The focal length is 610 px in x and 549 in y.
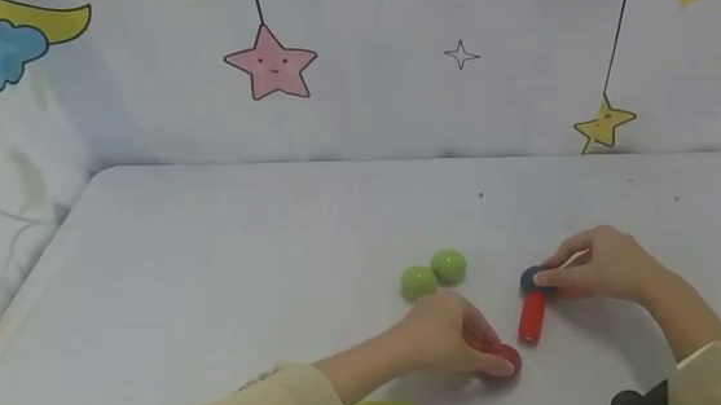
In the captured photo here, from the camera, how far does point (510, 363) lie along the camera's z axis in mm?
475

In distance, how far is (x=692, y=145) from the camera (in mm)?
724

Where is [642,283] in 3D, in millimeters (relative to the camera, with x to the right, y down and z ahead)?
(214, 68, 451)

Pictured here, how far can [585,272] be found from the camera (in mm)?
501

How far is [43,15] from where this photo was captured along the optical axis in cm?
65.5

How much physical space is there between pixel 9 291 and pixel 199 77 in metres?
0.318

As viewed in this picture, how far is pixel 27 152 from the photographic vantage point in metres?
0.678

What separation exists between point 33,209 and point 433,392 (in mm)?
490

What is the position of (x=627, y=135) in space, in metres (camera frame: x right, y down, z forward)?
(0.326, -0.091, 0.726)

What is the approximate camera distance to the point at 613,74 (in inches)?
26.03

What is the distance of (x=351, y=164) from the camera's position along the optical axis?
0.775 m

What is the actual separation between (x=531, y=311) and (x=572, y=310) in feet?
0.126

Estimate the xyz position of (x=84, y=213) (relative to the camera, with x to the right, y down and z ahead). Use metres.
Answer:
(-0.325, 0.015, 0.735)

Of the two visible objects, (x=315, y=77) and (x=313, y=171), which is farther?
(x=313, y=171)

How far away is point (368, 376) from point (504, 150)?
440mm

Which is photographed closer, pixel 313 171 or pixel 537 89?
pixel 537 89

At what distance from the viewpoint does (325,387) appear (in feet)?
1.199

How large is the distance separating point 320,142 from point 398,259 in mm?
216

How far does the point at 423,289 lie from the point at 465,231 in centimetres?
11.5

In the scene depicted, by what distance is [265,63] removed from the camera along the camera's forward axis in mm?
680
